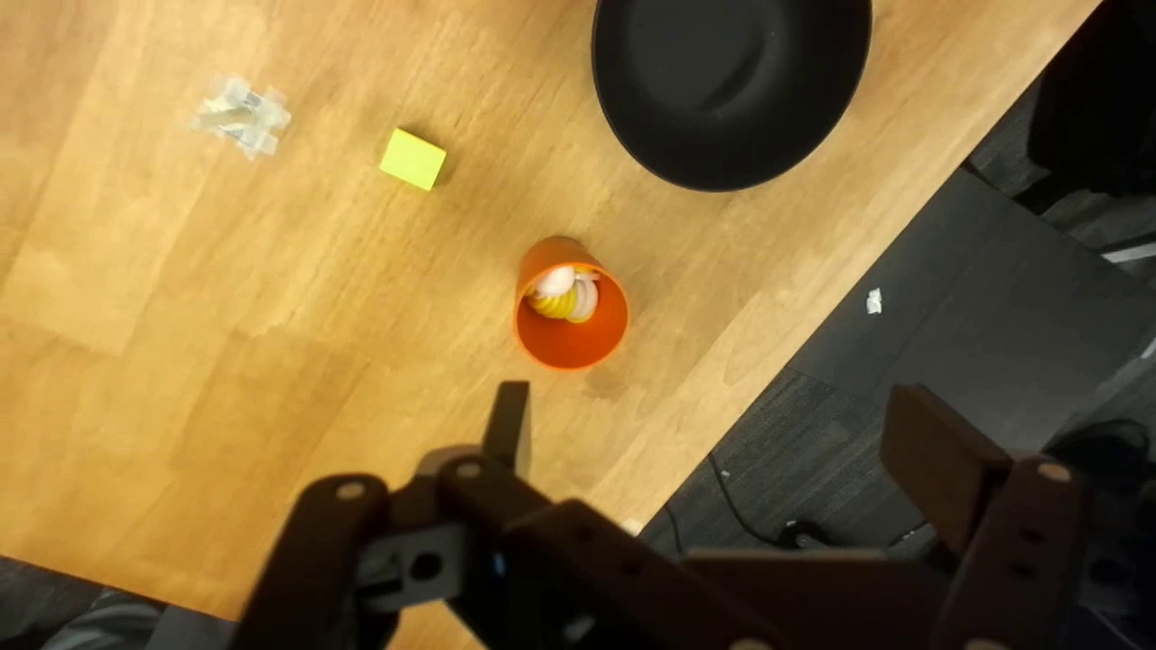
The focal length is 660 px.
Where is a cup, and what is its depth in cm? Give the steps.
Position in the image: (578, 346)
Endpoints: (522, 345), (605, 269)
Size in the image = sqrt((605 - 522)**2 + (345 - 269)**2) = 113 px
True size ~ 8.2 cm
Distance = focal length * true size / size in the image = 660 * 8.2 / 113 = 47.9 cm
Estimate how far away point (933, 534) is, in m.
1.827
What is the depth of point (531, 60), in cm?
43.3
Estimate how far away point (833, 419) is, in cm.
158.1
